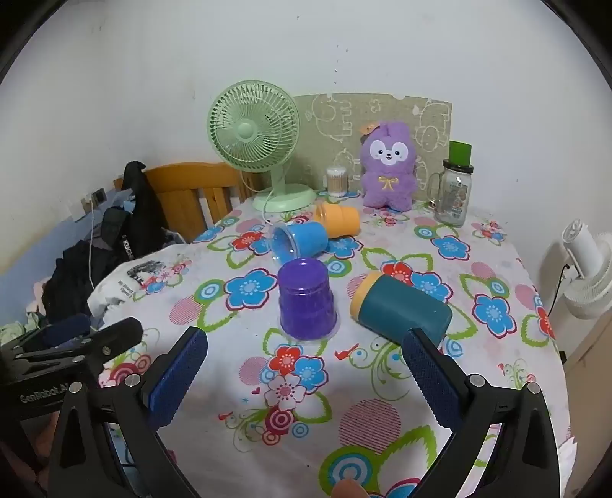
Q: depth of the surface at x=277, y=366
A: 24.1 cm, roughly.
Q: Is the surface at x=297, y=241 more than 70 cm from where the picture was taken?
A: no
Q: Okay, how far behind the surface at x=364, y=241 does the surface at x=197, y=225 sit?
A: Depth difference is 49.2 cm.
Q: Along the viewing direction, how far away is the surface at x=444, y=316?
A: It's roughly 20.8 cm from the lens.
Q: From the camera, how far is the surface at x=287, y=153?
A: Approximately 47.7 cm.
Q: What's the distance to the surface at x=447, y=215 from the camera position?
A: 44.5 cm or so.
